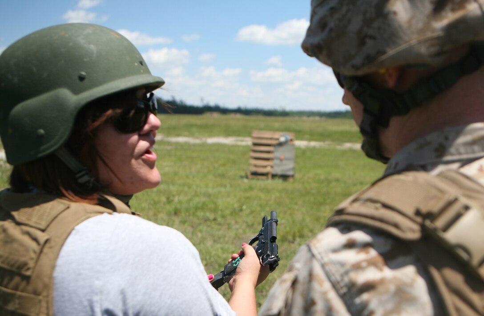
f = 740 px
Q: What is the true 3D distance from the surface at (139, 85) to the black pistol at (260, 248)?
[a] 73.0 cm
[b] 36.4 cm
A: b
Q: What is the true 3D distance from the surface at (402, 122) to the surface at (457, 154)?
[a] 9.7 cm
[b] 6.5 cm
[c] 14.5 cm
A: a
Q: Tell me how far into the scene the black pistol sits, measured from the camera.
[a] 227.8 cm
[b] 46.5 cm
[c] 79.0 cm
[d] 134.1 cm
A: d
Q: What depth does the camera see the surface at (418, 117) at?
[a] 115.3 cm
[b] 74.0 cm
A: a
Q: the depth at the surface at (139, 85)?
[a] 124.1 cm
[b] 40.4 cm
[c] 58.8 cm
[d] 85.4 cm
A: a
